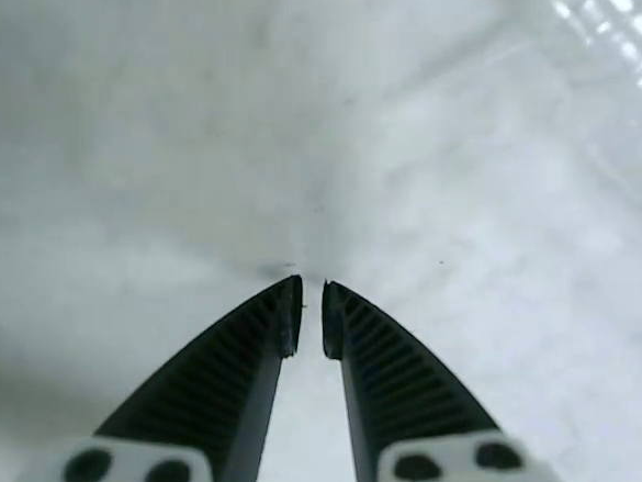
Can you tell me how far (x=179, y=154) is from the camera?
121mm

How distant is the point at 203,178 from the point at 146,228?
0.070ft

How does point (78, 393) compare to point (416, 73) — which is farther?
point (78, 393)

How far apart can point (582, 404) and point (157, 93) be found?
143 millimetres

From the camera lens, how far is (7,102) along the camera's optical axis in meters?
0.118

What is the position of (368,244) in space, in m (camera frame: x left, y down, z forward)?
(-0.012, 0.001, 0.127)

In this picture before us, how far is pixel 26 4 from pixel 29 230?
55mm

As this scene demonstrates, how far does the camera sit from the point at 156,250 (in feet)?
0.433

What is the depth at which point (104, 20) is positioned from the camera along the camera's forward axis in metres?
0.109

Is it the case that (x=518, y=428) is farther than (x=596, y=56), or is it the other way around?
(x=518, y=428)

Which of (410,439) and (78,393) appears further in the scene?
(78,393)

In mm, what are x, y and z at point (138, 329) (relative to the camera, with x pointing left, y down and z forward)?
(52, 25, 142)

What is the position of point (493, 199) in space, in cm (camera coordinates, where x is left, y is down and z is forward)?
(-4.2, -1.0, 12.0)

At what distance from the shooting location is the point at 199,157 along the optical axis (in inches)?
4.74

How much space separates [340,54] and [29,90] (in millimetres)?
72

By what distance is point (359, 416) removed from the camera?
0.091 meters

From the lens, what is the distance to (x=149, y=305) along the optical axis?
0.139m

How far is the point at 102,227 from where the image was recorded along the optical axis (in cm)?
13.0

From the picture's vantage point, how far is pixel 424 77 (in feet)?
0.358

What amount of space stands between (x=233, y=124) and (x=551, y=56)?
7.2 cm

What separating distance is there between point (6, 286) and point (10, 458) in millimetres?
68
